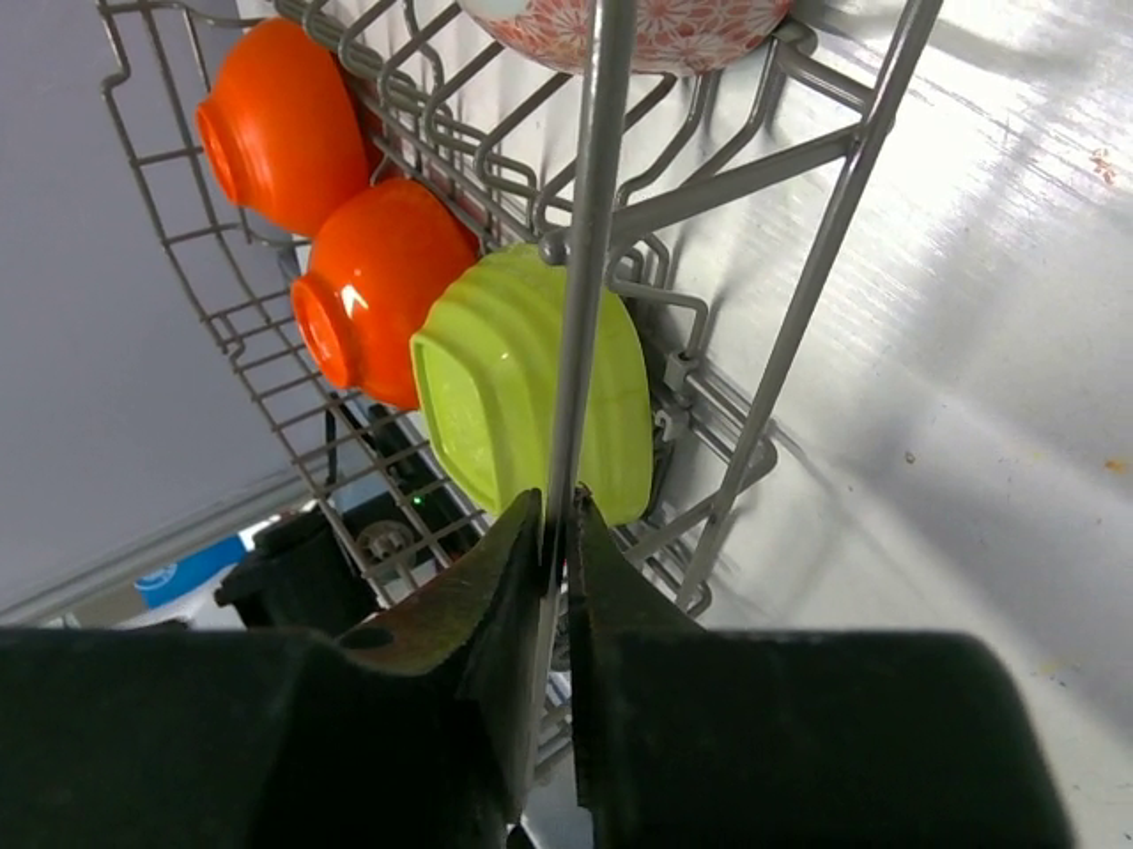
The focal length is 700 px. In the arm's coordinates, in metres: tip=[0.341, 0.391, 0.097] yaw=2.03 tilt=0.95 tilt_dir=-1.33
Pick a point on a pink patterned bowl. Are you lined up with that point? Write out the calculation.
Pink patterned bowl: at (685, 36)
Spot straight below the gripper: (805, 376)
Offset right in the image ~ -0.025 m
Offset up in the image ~ 0.080 m
Image right, in the arm's axes = (cos(yaw), sin(yaw)) = (cos(2.03), sin(2.03)) = (-0.443, 0.896)
Image up, in the arm's axes = (-sin(yaw), cos(yaw)) = (-0.896, -0.443)
Move = offset right * image right + offset up * image up = -0.025 * (-0.443, 0.896) + 0.080 * (-0.896, -0.443) = (-0.061, -0.058) m
Goal = tip + move = (0.341, 0.391) + (-0.061, -0.058) = (0.280, 0.333) m
Distance to move = sqrt((-0.061)**2 + (-0.058)**2) = 0.084 m
Lined up (within 0.02 m)? 0.084 >= 0.02, so no
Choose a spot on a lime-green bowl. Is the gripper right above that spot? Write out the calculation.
Lime-green bowl: at (485, 349)
Spot straight below the gripper: (805, 376)
Offset right in the image ~ -0.076 m
Offset up in the image ~ -0.011 m (measured parallel to the ground, though from here the point appears above the landing spot)
Image right, in the arm's axes = (cos(yaw), sin(yaw)) = (cos(2.03), sin(2.03)) = (-0.443, 0.896)
Image up, in the arm's axes = (-sin(yaw), cos(yaw)) = (-0.896, -0.443)
Move = offset right * image right + offset up * image up = -0.076 * (-0.443, 0.896) + (-0.011) * (-0.896, -0.443) = (0.044, -0.063) m
Goal = tip + move = (0.341, 0.391) + (0.044, -0.063) = (0.385, 0.328) m
Distance to move = sqrt(0.044**2 + (-0.063)**2) = 0.077 m
Lined up (within 0.02 m)? 0.077 >= 0.02, so no
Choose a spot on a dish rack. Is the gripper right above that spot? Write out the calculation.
Dish rack: at (726, 420)
Spot straight below the gripper: (805, 376)
Offset right in the image ~ -0.022 m
Offset up in the image ~ -0.028 m
Image right, in the arm's axes = (cos(yaw), sin(yaw)) = (cos(2.03), sin(2.03)) = (-0.443, 0.896)
Image up, in the arm's axes = (-sin(yaw), cos(yaw)) = (-0.896, -0.443)
Move = offset right * image right + offset up * image up = -0.022 * (-0.443, 0.896) + (-0.028) * (-0.896, -0.443) = (0.035, -0.007) m
Goal = tip + move = (0.341, 0.391) + (0.035, -0.007) = (0.376, 0.384) m
Distance to move = sqrt(0.035**2 + (-0.007)**2) = 0.036 m
Lined up (within 0.02 m)? 0.036 >= 0.02, so no
